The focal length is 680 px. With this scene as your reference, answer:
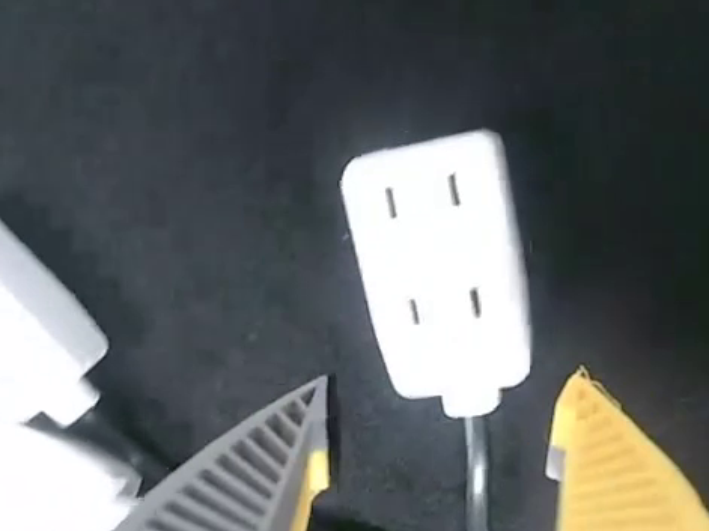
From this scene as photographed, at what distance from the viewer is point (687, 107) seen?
0.135 metres

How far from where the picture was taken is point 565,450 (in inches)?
4.23

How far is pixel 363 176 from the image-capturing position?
0.136 m

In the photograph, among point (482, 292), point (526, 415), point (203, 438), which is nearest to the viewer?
point (482, 292)

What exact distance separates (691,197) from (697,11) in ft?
0.116

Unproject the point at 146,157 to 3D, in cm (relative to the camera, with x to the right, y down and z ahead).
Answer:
(-5.0, -2.6, 16.6)

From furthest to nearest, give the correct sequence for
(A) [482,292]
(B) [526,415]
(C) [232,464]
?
1. (B) [526,415]
2. (A) [482,292]
3. (C) [232,464]

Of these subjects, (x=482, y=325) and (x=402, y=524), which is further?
(x=402, y=524)

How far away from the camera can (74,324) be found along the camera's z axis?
173 millimetres

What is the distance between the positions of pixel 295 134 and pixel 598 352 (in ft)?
0.273

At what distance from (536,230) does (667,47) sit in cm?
4.3

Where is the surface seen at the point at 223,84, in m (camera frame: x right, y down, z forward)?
(-0.030, -0.041, 0.157)

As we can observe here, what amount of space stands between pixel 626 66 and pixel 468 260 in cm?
4.9

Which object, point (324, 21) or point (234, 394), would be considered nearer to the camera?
point (324, 21)

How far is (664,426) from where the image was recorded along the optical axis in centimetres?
15.1

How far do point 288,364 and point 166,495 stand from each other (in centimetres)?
7.6

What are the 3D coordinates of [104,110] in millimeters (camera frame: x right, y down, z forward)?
(-59, -37, 166)

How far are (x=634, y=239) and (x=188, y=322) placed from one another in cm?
10.7

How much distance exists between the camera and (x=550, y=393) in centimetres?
15.5

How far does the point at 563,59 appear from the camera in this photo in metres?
0.138

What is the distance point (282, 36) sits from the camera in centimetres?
15.2

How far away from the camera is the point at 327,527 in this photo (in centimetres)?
17.9

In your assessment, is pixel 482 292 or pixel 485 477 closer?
pixel 482 292
